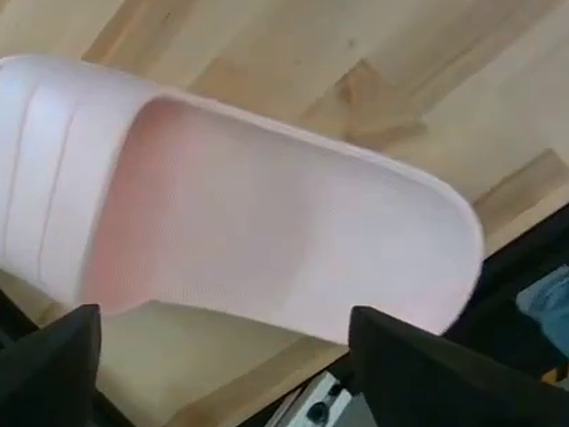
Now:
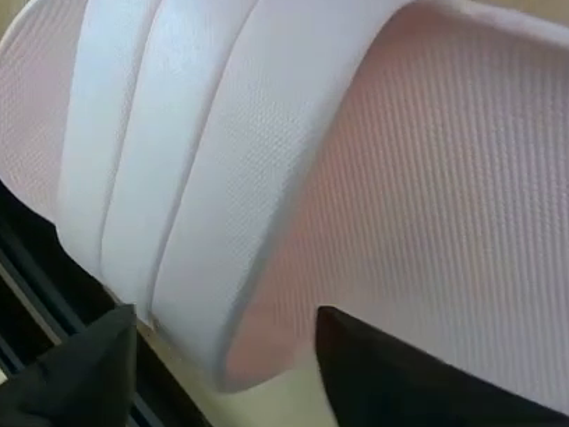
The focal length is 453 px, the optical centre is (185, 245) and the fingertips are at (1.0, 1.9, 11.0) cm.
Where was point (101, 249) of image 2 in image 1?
[5, 244]
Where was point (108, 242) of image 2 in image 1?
[9, 238]
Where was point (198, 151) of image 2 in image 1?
[59, 177]
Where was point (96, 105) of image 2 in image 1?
out of view
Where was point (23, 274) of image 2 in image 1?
out of view
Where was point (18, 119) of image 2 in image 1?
out of view
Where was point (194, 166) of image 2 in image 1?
[57, 185]
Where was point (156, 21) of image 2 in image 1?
[31, 106]
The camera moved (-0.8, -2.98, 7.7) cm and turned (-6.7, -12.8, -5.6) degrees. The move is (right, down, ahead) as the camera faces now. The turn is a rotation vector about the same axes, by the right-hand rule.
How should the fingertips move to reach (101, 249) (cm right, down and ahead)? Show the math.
In image 1: (5, 244)
Lens distortion: small
Corrected for the turn = (5, 244) rotated by (6.7, 12.8, 5.6) degrees = (117, 180)
Parallax in y = 180 - 249 = -69 px
Pixels from centre = 180 - 245 = -65 px
Depth = (focal length × move down - pixels from centre × move ahead) / parallax = (453 × (-2.98) - (-65) × 7.7) / (-69) = (-1349.94 - (-500.5)) / (-69) = -849.44 / (-69) = 12.3 cm
Right of the camera = (x - centre x) × depth / focal length = (101 - 185) × 12.3 / 453 = -2.3 cm
Down from the camera = (y - centre y) × depth / focal length = (249 - 245) × 12.3 / 453 = 0.1 cm
From the fingertips = (right, down, depth) - fingertips = (-2.3, 0.1, 12.3) - (1.0, 1.9, 11.0) = (-3.3, -1.8, 1.3) cm
Between the fingers? no
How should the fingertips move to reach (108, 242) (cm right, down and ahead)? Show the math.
In image 1: (9, 238)
Lens distortion: small
Corrected for the turn = (9, 238) rotated by (6.7, 12.8, 5.6) degrees = (121, 175)
Parallax in y = 175 - 242 = -67 px
Pixels from centre = 175 - 245 = -70 px
Depth = (focal length × move down - pixels from centre × move ahead) / parallax = (453 × (-2.98) - (-70) × 7.7) / (-67) = (-1349.94 - (-539)) / (-67) = -810.94 / (-67) = 12.1 cm
Right of the camera = (x - centre x) × depth / focal length = (108 - 185) × 12.1 / 453 = -2.1 cm
Down from the camera = (y - centre y) × depth / focal length = (242 - 245) × 12.1 / 453 = -0.1 cm
From the fingertips = (right, down, depth) - fingertips = (-2.1, -0.1, 12.1) - (1.0, 1.9, 11.0) = (-3.1, -2.0, 1.1) cm
Between the fingers? no
